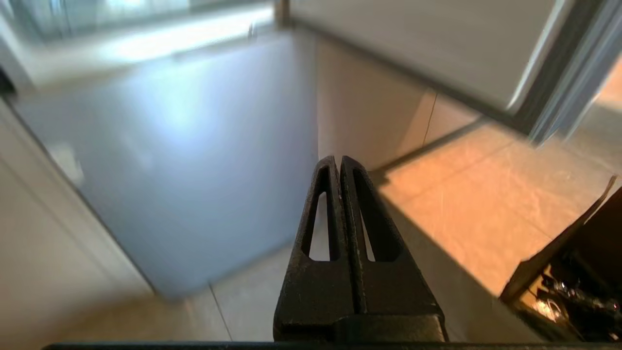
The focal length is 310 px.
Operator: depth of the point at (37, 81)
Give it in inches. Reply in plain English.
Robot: In camera coordinates, the point at (37, 81) has a depth of 22.0 inches.
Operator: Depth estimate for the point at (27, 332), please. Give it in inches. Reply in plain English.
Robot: The camera's distance to the point at (27, 332) comes out to 35.5 inches.
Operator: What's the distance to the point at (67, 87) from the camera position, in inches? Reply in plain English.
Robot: In camera coordinates, the point at (67, 87) has a depth of 21.6 inches.
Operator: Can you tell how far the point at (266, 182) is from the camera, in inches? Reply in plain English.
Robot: The depth at the point at (266, 182) is 37.1 inches.
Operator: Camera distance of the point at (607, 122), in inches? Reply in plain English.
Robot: The depth at the point at (607, 122) is 67.8 inches.
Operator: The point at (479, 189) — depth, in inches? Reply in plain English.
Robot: The z-distance from the camera to the point at (479, 189) is 55.0 inches.
